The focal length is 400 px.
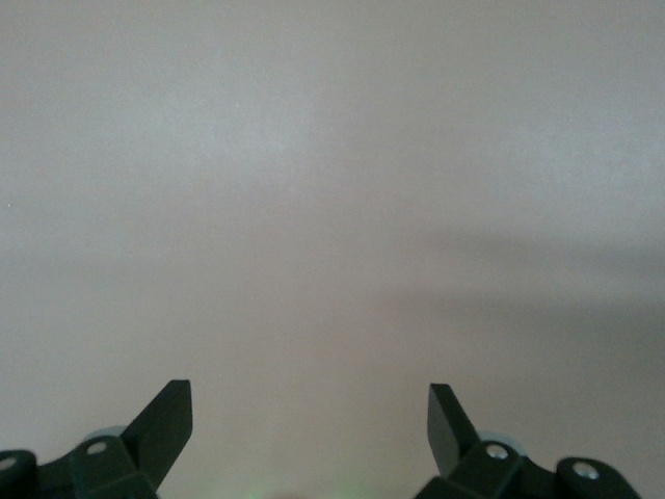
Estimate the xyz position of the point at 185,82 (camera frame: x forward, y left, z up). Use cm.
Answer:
(55.4, 20.8, 23.7)

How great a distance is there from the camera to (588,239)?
1.815 ft

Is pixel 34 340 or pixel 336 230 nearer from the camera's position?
pixel 336 230

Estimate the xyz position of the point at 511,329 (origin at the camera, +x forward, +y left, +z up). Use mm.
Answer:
(581, -255, -109)

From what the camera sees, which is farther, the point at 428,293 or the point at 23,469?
the point at 428,293

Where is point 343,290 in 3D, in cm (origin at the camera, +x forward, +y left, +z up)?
(58.9, -1.1, -5.3)

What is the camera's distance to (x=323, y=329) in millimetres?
600

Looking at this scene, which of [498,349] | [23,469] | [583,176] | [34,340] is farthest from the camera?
[34,340]

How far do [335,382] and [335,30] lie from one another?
49.8cm

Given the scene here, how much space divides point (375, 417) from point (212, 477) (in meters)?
0.291

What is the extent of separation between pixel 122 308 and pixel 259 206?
10.62 inches

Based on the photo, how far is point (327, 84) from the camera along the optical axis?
54.3 centimetres

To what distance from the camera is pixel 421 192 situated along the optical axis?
0.558 meters

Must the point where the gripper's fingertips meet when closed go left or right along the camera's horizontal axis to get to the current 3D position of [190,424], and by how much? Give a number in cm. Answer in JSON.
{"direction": "left", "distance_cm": 4.5}

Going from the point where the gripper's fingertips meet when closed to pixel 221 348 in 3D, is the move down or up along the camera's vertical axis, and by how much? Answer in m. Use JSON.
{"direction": "down", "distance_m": 0.083}

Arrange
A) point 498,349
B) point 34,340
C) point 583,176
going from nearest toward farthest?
point 583,176, point 498,349, point 34,340

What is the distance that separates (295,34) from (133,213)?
34.2cm

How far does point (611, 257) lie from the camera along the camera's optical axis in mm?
555

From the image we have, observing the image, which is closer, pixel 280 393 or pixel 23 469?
pixel 23 469

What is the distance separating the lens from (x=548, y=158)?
0.539 m

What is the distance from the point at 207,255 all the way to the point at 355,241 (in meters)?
0.220

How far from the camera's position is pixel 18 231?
606 mm

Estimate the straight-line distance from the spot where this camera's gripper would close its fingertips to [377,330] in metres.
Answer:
0.439

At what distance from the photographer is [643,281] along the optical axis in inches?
21.92

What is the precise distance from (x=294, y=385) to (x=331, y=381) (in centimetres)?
5.8

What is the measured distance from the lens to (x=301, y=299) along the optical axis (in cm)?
59.5

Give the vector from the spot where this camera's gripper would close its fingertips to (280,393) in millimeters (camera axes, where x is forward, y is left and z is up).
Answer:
(458, 76, -154)
